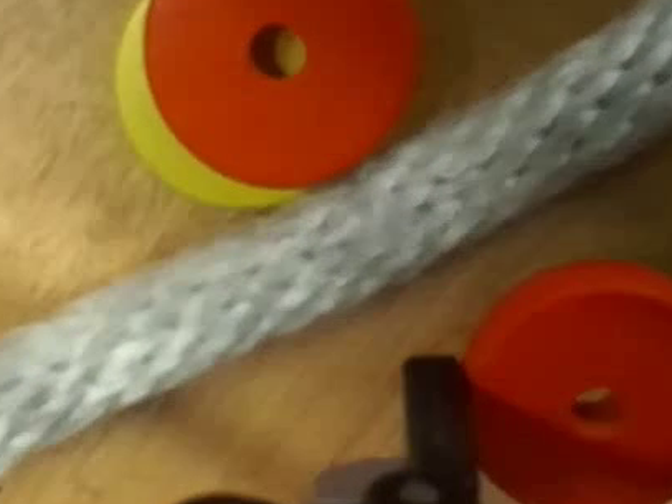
Question: How far away does the surface at (476, 45) sit from the point where this was shot?
[A] 26 cm
[B] 18 cm
Answer: [B] 18 cm

Question: distance between the surface at (321, 461) and the surface at (638, 384)?
[A] 6 cm
[B] 18 cm
[C] 33 cm
[D] 10 cm
Answer: [A] 6 cm

Question: Estimate the distance from the camera to the surface at (99, 109).
[A] 18 cm
[B] 64 cm
[C] 34 cm
[D] 10 cm
Answer: [A] 18 cm

Question: What's the distance to the surface at (321, 461) from the camera position?
[A] 10 cm
[B] 20 cm
[C] 2 cm
[D] 5 cm
Answer: [B] 20 cm

Question: Measure the straight-line distance from the surface at (99, 109) to the surface at (476, 45).
[A] 12 cm
[B] 6 cm
Answer: [B] 6 cm

Question: The surface at (610, 438) vs the surface at (456, 252), which is nearer the lens?
[A] the surface at (610, 438)
[B] the surface at (456, 252)
Answer: [A] the surface at (610, 438)

Question: Need depth of the surface at (638, 384) from the camera.
[A] 8 cm
[B] 63 cm
[C] 32 cm
[D] 16 cm
Answer: [D] 16 cm

